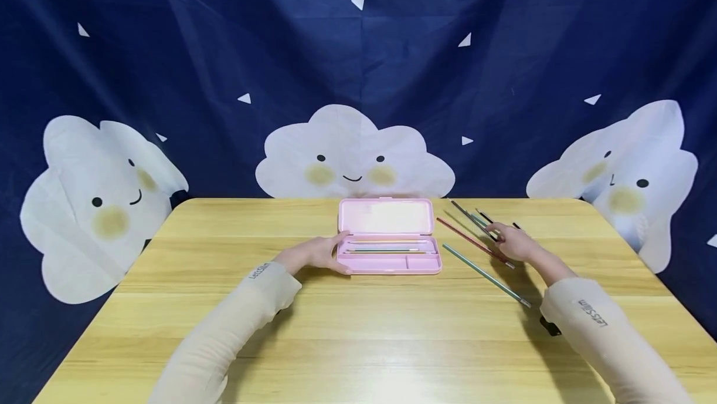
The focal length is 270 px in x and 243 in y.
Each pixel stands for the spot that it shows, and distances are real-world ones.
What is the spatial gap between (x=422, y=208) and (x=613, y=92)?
0.40m

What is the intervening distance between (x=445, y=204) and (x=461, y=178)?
0.254 feet

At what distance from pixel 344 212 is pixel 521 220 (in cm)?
39.8

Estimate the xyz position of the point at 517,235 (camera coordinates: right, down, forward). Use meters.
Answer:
(0.276, 0.064, 0.473)

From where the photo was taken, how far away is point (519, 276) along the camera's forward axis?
1.665 ft

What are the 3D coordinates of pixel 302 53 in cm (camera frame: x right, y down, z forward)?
(-8.7, -25.7, 43.2)

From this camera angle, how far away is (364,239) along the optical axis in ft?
1.86

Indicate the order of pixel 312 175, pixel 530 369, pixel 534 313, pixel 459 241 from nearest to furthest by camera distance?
1. pixel 530 369
2. pixel 534 313
3. pixel 459 241
4. pixel 312 175

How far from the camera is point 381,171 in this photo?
61.8 cm

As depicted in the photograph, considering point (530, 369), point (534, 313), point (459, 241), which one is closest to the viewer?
point (530, 369)

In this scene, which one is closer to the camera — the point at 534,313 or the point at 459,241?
the point at 534,313

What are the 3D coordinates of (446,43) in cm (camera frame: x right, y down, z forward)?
(13.7, -27.4, 42.8)

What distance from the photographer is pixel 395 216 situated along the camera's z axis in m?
0.59

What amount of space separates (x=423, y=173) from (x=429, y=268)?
0.23m

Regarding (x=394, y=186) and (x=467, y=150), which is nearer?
(x=467, y=150)

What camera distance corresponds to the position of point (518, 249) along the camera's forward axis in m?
0.45

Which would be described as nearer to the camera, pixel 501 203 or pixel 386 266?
pixel 386 266

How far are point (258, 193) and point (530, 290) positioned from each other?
0.62 metres

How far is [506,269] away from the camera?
20.41 inches

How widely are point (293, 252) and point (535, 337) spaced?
0.41m

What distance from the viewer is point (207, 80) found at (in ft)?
1.59

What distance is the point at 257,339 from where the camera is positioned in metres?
0.44

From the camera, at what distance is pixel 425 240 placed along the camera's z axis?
0.56m
